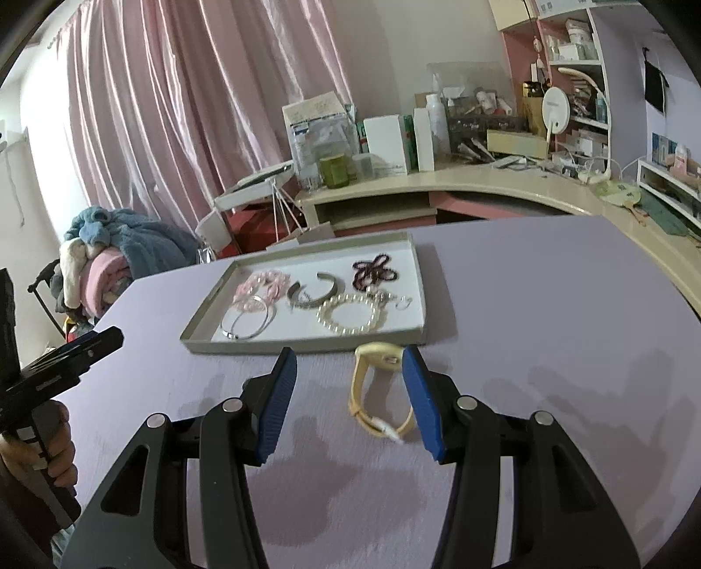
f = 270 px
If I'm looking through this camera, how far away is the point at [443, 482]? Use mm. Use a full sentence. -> In this image, the depth of the point at [443, 482] is roughly 144 millimeters.
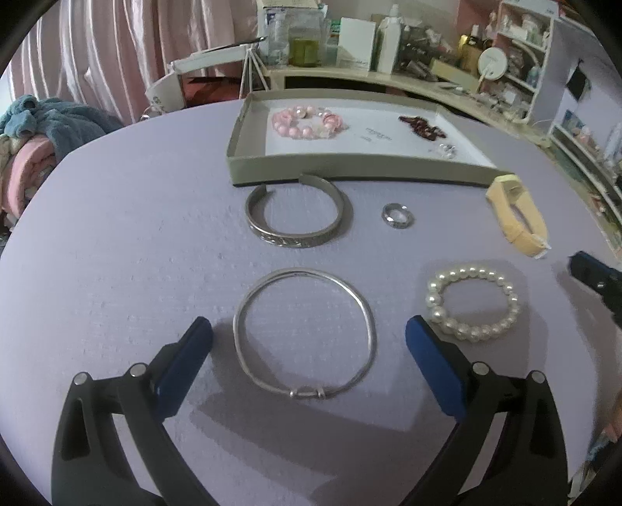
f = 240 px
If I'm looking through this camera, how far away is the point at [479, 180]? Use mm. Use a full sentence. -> In this image, the depth of the point at [479, 180] is roughly 195 millimeters.
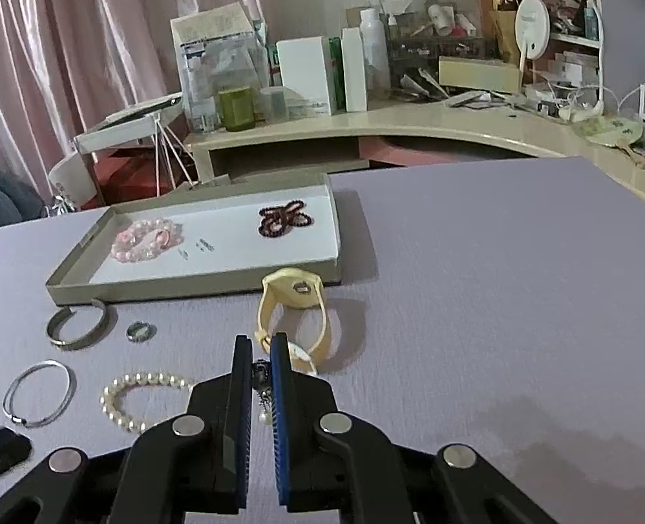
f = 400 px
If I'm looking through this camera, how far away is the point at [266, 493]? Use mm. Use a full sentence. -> In this image, the depth of the point at [266, 493] is roughly 194 millimeters.
